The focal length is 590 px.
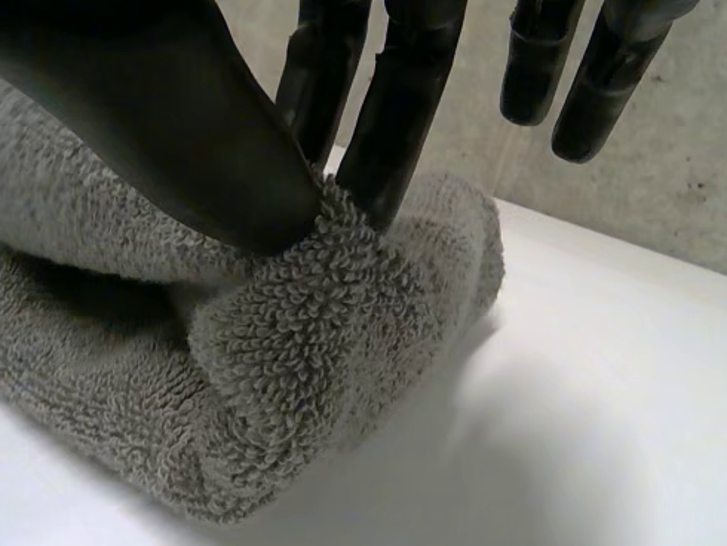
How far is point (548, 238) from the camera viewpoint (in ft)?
1.949

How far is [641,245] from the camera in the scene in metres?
0.644

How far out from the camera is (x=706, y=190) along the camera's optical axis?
0.601 metres

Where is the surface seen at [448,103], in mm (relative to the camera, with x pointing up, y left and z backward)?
(212, -106, -739)

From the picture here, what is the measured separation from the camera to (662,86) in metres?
0.608

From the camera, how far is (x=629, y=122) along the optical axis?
630mm

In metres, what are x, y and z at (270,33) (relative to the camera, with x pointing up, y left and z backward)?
(0.358, 0.139, -0.877)

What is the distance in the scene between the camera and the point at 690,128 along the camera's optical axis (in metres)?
0.601

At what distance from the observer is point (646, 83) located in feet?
2.021

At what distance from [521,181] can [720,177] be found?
0.203 meters

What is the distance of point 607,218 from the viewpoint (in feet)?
2.162

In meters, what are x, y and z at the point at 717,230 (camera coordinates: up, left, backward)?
(0.043, -0.360, -0.602)

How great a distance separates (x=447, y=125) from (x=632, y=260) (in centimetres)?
28.7

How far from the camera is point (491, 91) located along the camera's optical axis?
706mm
